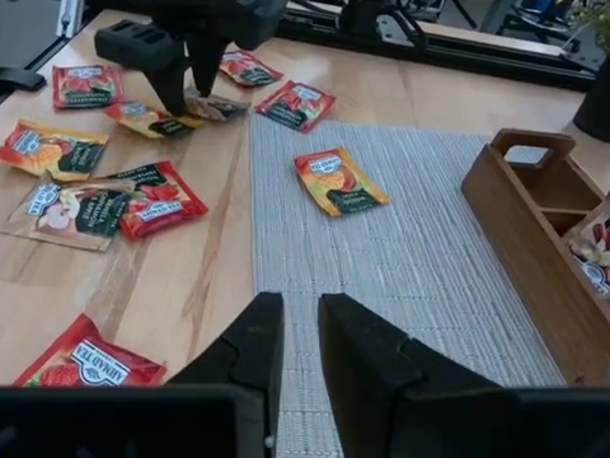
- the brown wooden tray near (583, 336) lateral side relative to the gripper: right
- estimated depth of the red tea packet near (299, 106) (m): 0.439
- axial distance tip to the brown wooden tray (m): 0.113
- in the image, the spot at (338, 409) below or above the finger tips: below
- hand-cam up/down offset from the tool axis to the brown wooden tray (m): down 0.092
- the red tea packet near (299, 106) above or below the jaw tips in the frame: above
